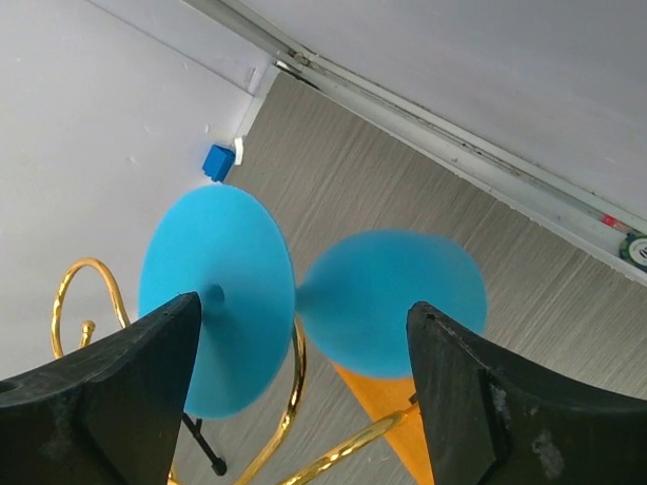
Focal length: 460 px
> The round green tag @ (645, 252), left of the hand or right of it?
Right
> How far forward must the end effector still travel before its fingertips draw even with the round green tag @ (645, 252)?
6.7 in
